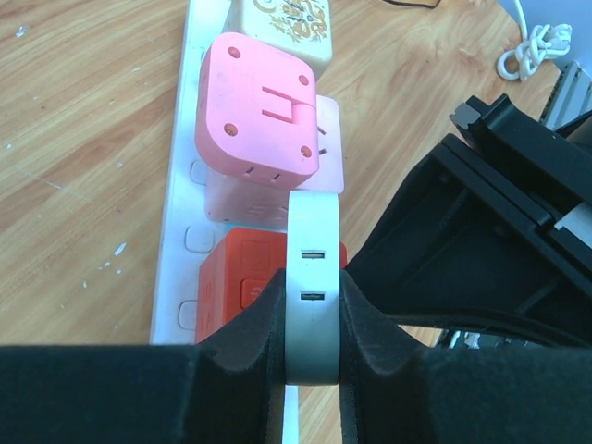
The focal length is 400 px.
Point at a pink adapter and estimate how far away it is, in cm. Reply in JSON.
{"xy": [256, 120], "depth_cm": 17.0}
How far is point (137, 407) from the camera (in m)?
0.03
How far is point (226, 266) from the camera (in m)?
0.17
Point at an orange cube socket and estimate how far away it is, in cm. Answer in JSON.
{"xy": [240, 265], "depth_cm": 17.0}
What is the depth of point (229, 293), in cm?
16.5
